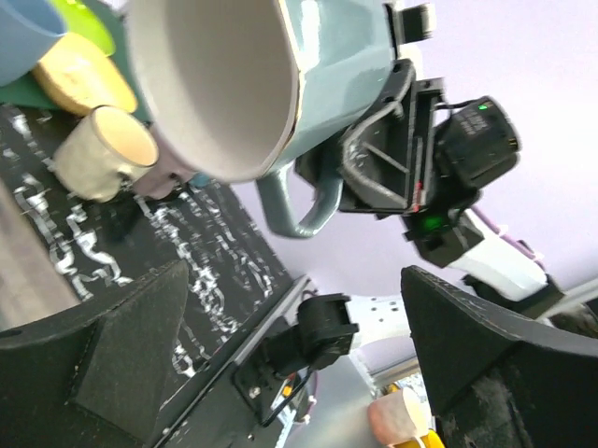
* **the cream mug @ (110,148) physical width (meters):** 0.081
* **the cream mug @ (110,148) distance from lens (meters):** 0.391
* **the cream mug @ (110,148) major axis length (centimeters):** 11.6
